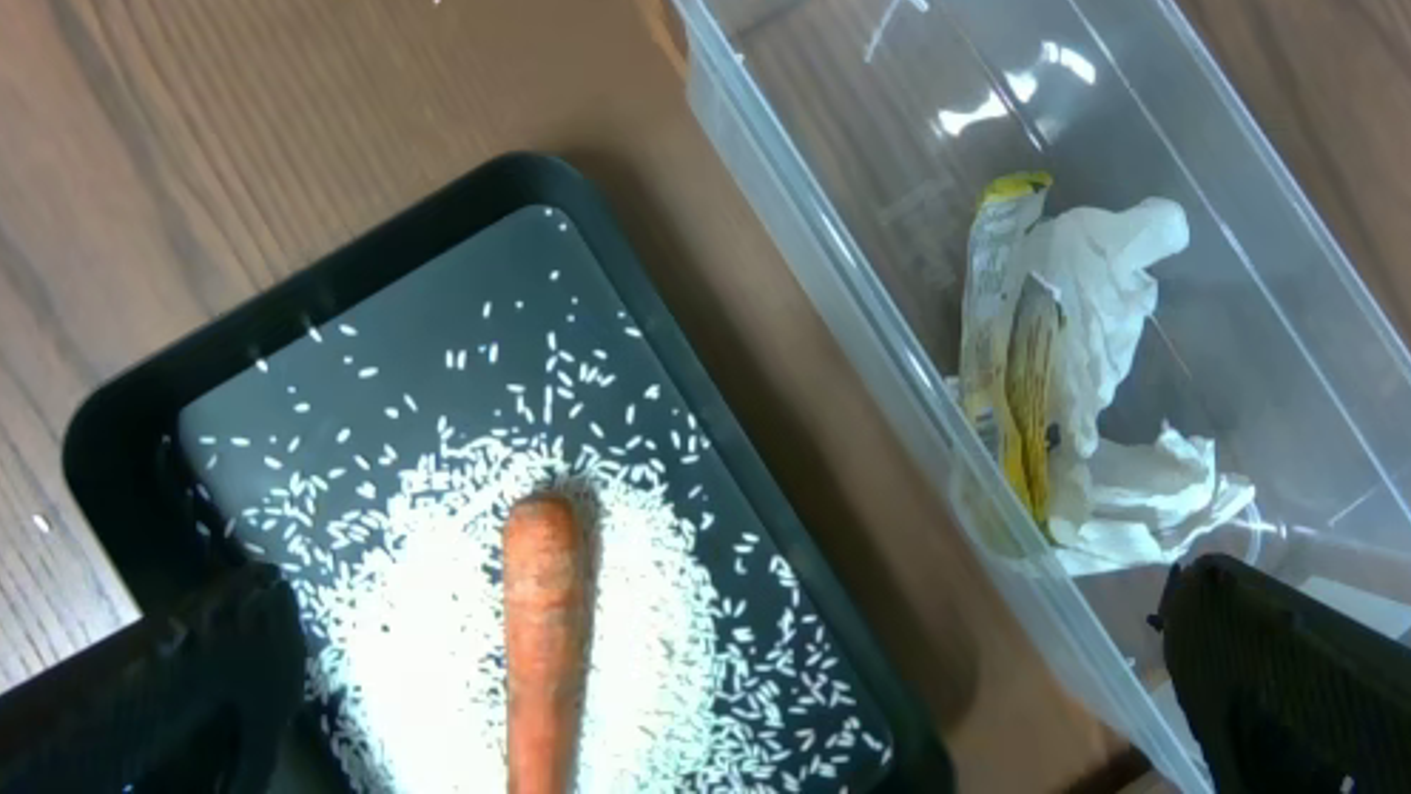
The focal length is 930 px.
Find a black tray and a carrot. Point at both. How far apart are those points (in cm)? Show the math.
Black tray: at (140, 476), depth ~ 31.6 cm
Carrot: at (544, 570), depth ~ 31.1 cm
Offset in the image plane ~ 14.4 cm
Depth offset = 31.6 - 31.1 = 0.5 cm
Distance = sqrt(offset in the image plane**2 + depth offset**2) = sqrt(14.4**2 + 0.5**2) = 14.4 cm
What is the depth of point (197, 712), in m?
0.081
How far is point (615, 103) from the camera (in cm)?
36.1
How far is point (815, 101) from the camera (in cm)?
36.8
